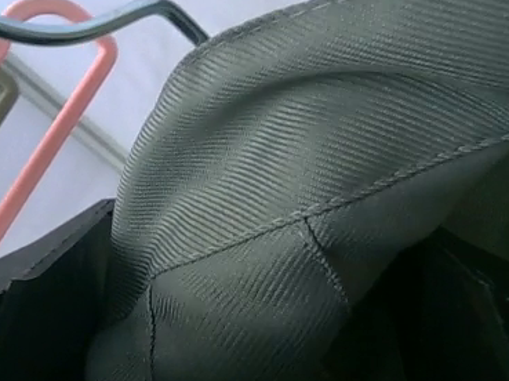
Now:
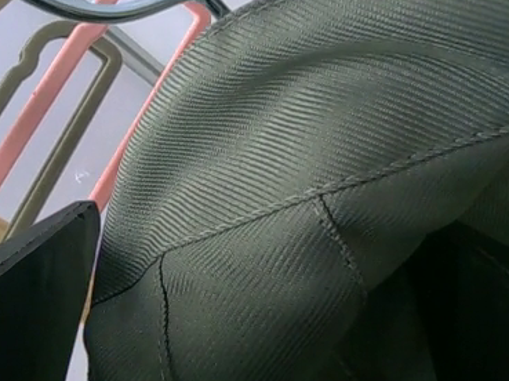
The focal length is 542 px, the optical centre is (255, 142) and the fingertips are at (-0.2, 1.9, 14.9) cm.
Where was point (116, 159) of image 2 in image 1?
[11, 196]
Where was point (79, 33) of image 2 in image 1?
out of view
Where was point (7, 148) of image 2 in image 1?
out of view
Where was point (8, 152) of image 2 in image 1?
out of view
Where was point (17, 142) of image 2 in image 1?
out of view
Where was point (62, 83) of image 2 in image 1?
out of view
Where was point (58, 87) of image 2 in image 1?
out of view
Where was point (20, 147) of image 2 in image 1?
out of view
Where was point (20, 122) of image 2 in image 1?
out of view
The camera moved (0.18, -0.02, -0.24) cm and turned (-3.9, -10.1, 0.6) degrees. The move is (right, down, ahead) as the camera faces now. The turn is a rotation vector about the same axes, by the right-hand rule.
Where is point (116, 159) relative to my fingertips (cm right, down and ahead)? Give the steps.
In image 1: (11, 196)
Lens distortion: small
With the camera's turn undone = (11, 196) rotated by (3.9, 10.1, -0.6) degrees = (120, 159)
Shift in x = 120 - 116 = 4 px, too small to triangulate
Estimated depth ~ 33.1 cm
Right of the camera = (x - centre x) * depth / focal length = (116 - 255) * 33.1 / 542 = -8.5 cm
Down from the camera = (y - centre y) * depth / focal length = (159 - 142) * 33.1 / 542 = 1.0 cm
Offset = (right, down, depth) - fingertips = (-8.5, 1.0, 33.1) - (-0.2, 1.9, 14.9) = (-8.3, -0.9, 18.2) cm
Would the fingertips close on that exact spot? no
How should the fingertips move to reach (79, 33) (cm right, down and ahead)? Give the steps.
In image 1: out of view, so can't triangulate
Estimated depth ~ 30.8 cm
Right of the camera = (x - centre x) * depth / focal length = (79 - 255) * 30.8 / 542 = -10.0 cm
Down from the camera = (y - centre y) * depth / focal length = (33 - 142) * 30.8 / 542 = -6.2 cm
Offset = (right, down, depth) - fingertips = (-10.0, -6.2, 30.8) - (-0.2, 1.9, 14.9) = (-9.8, -8.1, 15.9) cm
Would the fingertips close on that exact spot? no
